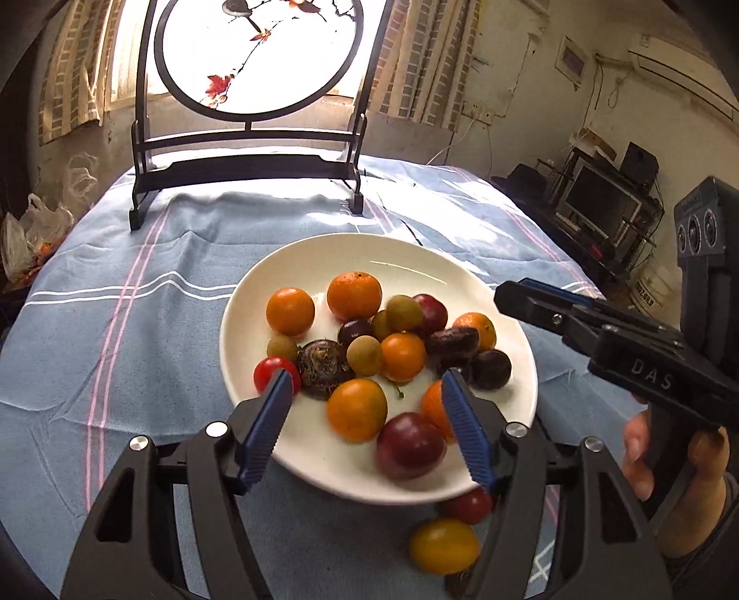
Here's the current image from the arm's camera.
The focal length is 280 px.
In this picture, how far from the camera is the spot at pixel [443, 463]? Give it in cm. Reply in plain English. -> Along the camera's viewing axis, the spot at pixel [443, 463] is 16.4 cm out.
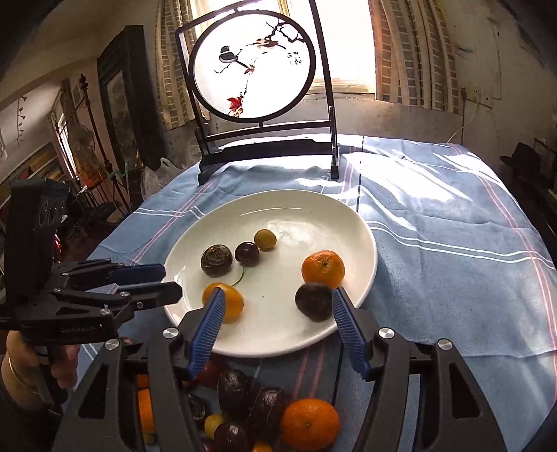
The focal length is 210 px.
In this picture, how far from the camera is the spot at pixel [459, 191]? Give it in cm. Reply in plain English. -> Along the camera's viewing axis, the spot at pixel [459, 191] is 31.3 cm out.
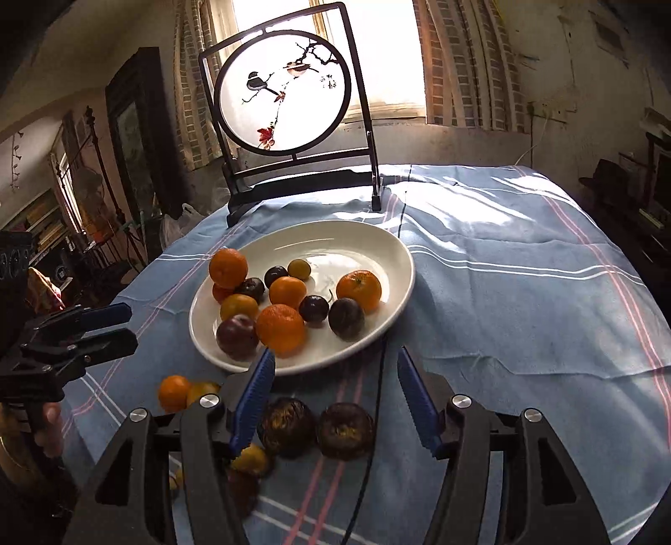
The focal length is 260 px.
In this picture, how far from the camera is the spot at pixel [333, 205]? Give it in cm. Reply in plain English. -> Along the camera's viewing axis, the spot at pixel [333, 205] is 53.1 cm out.
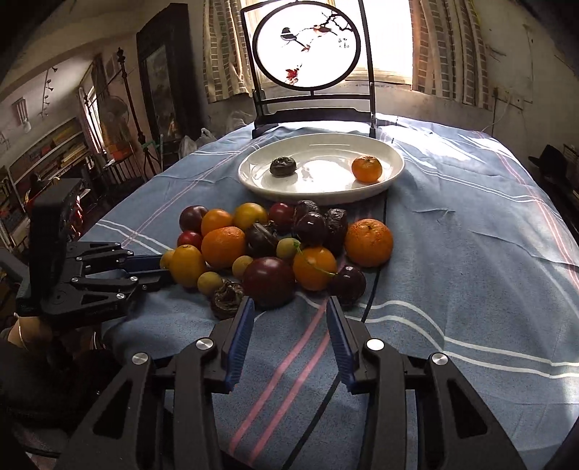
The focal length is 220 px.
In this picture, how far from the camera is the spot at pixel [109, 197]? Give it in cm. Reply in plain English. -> Along the camera's viewing axis, the spot at pixel [109, 197] is 248.0 cm out.
